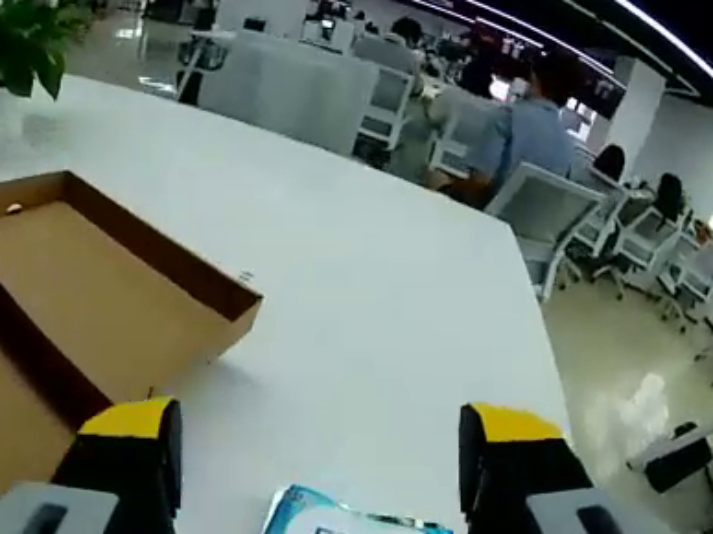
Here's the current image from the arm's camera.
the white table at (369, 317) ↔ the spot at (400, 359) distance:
7.5 centimeters.
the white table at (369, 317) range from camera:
51.5 centimeters.
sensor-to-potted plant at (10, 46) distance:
40.3 centimeters.
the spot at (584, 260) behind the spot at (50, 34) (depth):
264.5 centimeters.
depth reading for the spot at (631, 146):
389.3 centimeters.
